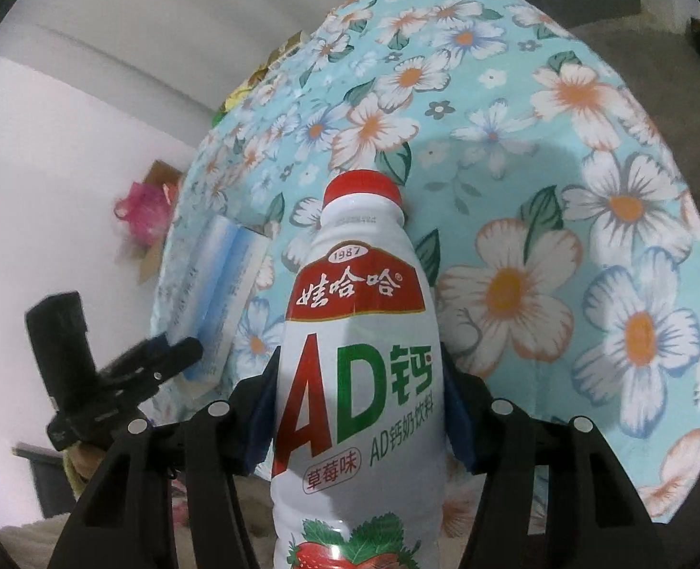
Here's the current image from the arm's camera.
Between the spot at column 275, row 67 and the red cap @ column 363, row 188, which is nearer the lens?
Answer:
That's the red cap @ column 363, row 188.
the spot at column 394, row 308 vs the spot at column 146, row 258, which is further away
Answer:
The spot at column 146, row 258 is further.
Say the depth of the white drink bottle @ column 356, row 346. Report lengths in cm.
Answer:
Its depth is about 8.4 cm.
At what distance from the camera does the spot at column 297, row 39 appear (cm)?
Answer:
Approximately 33.6 cm.
